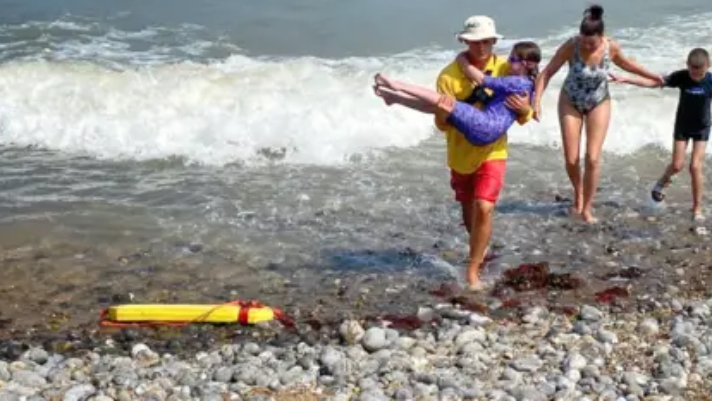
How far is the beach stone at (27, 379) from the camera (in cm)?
617.6
